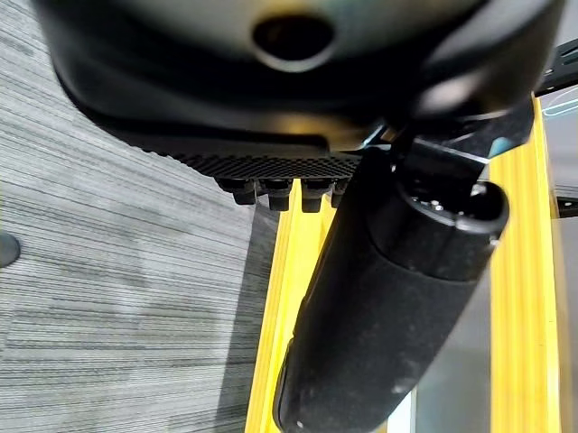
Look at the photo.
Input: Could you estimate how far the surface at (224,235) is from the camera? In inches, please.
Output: It's 27.5in away.
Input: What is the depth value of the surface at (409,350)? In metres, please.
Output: Looks like 0.074m.
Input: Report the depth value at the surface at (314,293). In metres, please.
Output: Approximately 0.082m.
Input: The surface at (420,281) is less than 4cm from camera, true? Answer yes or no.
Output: no
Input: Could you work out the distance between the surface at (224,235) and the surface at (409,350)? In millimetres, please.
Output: Looks like 665mm.
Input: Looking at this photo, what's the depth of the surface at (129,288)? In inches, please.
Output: The camera is 21.5in from the surface at (129,288).
